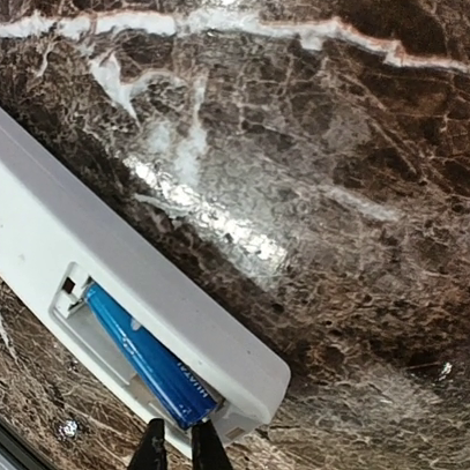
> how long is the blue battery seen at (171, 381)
41mm
